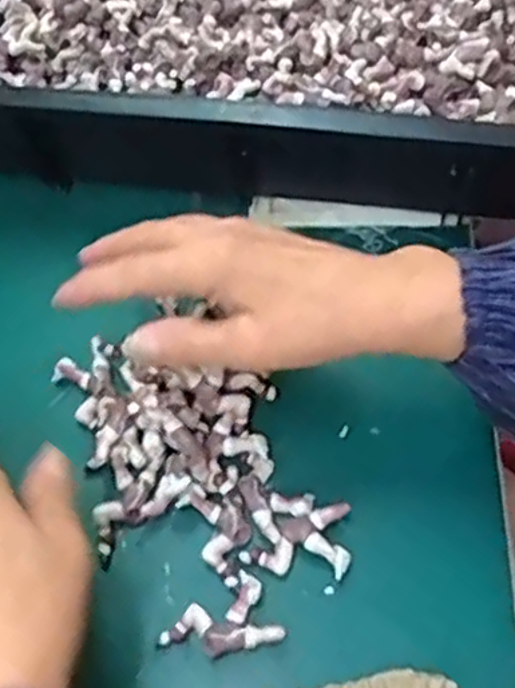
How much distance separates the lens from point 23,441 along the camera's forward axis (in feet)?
1.50

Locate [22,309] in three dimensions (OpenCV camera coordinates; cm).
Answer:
(-14.1, -2.1, 49.3)

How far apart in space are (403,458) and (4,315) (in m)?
0.24

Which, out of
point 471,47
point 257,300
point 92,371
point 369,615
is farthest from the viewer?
point 471,47

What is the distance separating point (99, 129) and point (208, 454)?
192 millimetres

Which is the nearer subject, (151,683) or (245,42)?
(151,683)

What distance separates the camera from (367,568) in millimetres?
417

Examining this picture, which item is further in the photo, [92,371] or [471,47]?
[471,47]

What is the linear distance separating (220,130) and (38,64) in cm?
18.3

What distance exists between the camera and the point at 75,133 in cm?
46.7

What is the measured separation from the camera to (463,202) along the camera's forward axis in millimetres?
483

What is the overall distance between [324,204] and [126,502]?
217 mm

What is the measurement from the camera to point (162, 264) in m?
0.38

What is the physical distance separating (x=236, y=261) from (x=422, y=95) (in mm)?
206

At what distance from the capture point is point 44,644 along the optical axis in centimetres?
30.2

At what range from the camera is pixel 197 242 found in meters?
0.38

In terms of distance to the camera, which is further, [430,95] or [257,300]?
[430,95]

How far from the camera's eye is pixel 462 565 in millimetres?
416

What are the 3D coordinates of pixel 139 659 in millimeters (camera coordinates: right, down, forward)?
(-56, 147, 406)

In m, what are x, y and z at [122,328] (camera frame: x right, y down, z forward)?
(-0.079, -0.010, 0.481)

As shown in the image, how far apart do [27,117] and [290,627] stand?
306 mm

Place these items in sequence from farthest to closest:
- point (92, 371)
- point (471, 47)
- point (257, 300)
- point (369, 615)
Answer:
1. point (471, 47)
2. point (92, 371)
3. point (369, 615)
4. point (257, 300)

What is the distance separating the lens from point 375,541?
424 millimetres
